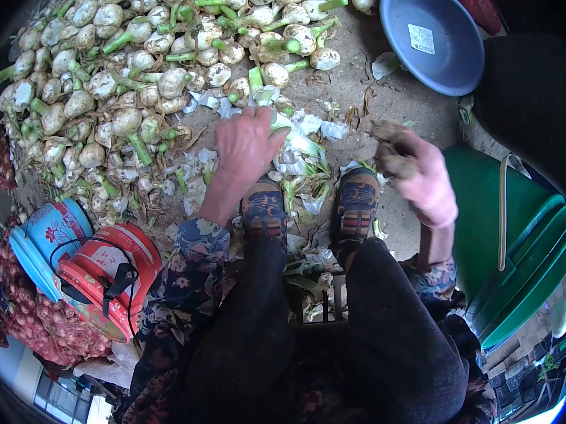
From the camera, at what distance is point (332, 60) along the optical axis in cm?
27.5

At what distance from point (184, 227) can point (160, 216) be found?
27.2 cm

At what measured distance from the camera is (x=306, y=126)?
0.356m

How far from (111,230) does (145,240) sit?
9.8cm

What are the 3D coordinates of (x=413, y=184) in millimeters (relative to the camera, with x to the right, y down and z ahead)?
(126, -27, 183)

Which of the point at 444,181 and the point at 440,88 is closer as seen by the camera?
the point at 444,181

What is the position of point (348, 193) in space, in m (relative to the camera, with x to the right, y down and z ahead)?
(0.127, -0.036, 0.409)

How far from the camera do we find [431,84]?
0.811 ft

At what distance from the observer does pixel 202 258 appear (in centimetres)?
25.8

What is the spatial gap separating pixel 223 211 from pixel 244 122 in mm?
111

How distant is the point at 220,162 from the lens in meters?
0.266

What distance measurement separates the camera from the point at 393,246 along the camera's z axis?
1.708ft

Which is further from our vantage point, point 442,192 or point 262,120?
point 262,120

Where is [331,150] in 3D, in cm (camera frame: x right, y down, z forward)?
(9.4, -11.9, 40.1)

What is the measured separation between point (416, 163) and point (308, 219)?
30.9 centimetres

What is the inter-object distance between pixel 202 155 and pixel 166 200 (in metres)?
0.152

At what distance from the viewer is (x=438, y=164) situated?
0.183m

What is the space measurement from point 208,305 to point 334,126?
1.124 feet

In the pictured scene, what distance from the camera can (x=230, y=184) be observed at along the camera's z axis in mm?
257

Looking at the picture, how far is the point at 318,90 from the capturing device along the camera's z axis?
0.340 metres
